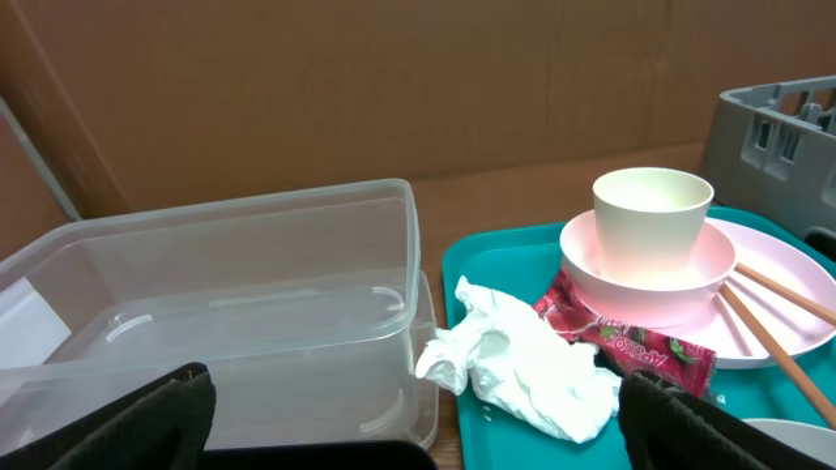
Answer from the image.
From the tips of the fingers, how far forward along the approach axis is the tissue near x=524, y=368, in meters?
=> 0.127 meters in the pointing direction.
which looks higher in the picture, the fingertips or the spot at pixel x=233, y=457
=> The fingertips are higher in the picture.
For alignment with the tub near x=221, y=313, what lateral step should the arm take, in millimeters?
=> Close to 183 millimeters left.
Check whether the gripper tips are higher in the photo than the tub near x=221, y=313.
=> No.
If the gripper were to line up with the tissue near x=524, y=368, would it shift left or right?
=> My answer: right.
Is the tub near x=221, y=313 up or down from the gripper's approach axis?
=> It's down.
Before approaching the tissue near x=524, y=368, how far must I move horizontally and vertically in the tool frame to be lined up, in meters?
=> Shift 0.065 meters right and 0.115 meters down.
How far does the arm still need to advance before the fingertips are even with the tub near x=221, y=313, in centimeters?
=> I'd say 24.7 centimeters.
